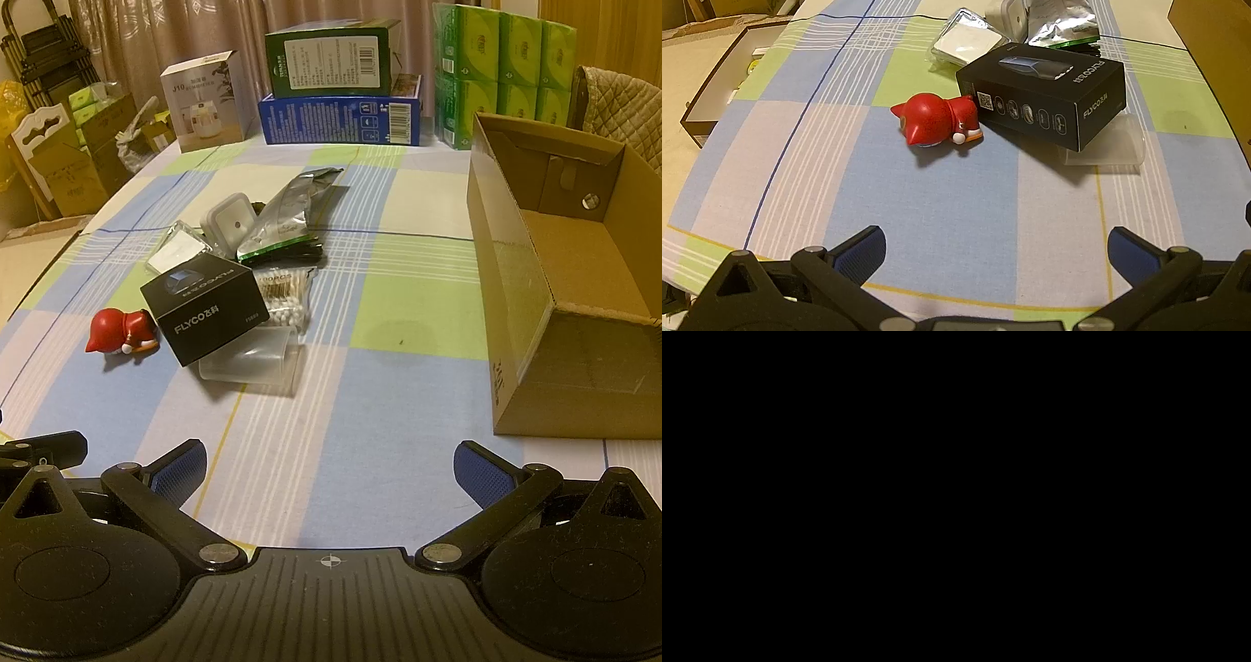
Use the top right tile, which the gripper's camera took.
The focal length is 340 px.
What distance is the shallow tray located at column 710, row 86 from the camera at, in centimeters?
56.6 cm
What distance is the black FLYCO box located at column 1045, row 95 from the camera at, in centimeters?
24.1 cm
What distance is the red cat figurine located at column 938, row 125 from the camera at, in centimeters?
27.1 cm
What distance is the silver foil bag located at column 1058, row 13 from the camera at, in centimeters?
37.1 cm
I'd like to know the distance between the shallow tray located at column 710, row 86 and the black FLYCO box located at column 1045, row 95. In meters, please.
0.777 m
